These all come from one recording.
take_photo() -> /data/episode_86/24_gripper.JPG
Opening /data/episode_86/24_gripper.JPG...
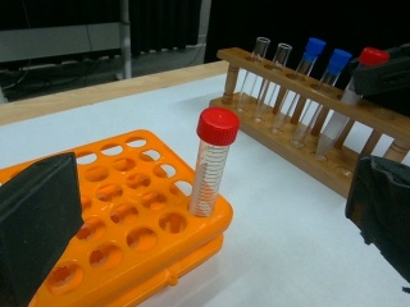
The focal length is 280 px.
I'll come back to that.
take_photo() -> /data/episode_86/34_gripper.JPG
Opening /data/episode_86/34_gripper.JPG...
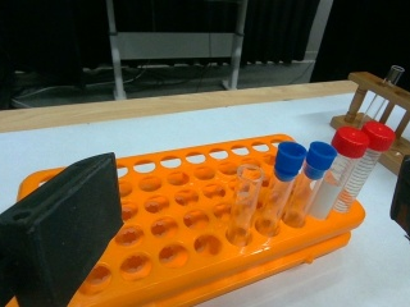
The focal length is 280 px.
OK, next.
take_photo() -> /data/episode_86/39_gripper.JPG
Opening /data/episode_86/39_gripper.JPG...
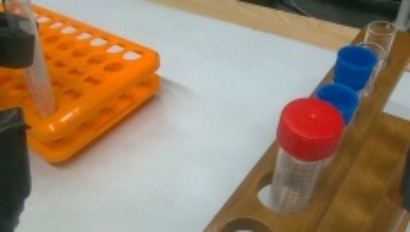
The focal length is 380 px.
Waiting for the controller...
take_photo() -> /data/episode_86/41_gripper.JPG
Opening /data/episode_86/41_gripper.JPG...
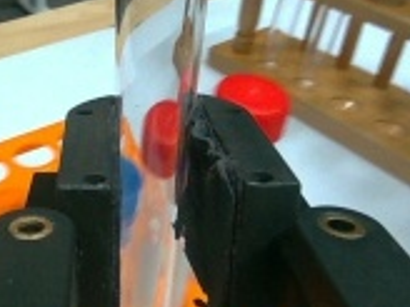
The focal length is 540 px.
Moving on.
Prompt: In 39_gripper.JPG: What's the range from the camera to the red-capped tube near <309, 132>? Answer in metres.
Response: 0.127 m

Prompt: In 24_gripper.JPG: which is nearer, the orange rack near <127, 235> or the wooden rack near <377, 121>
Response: the orange rack

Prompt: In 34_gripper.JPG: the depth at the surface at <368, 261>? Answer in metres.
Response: 0.229 m

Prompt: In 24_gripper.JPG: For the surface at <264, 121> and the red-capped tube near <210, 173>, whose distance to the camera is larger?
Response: the surface at <264, 121>

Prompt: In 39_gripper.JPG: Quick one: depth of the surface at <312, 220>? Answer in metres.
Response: 0.155 m

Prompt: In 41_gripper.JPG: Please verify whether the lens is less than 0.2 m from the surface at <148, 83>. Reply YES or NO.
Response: YES

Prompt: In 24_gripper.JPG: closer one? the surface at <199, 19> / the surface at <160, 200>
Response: the surface at <160, 200>

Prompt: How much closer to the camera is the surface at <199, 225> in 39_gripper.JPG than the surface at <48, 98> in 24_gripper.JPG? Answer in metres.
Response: 0.164 m

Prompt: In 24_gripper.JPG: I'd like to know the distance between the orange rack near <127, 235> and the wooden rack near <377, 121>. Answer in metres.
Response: 0.225 m

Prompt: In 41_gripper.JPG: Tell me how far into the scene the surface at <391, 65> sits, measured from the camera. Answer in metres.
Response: 0.370 m

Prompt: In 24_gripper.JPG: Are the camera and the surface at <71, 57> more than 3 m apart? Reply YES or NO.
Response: NO

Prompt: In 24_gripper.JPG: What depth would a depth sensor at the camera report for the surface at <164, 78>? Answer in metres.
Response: 0.524 m

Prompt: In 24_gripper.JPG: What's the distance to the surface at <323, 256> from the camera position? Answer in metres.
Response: 0.229 m

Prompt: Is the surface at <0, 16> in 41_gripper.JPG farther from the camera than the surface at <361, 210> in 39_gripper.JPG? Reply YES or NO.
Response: YES

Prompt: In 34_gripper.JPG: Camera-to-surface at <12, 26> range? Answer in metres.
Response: 1.583 m

